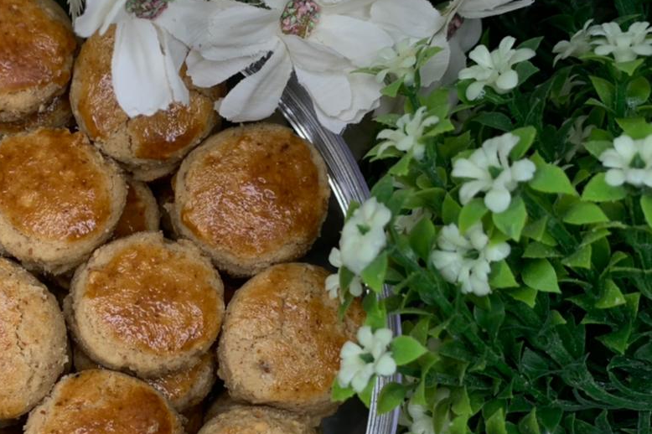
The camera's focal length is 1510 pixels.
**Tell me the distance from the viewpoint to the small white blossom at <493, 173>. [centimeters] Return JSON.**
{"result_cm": 28.3}

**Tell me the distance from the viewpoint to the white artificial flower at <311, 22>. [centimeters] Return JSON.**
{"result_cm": 32.0}

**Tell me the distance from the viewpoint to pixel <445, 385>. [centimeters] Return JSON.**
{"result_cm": 31.3}

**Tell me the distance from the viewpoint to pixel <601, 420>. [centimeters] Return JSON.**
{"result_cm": 31.4}

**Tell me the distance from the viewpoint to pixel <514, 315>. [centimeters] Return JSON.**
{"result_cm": 30.6}

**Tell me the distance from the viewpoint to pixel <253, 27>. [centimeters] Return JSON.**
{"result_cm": 31.4}

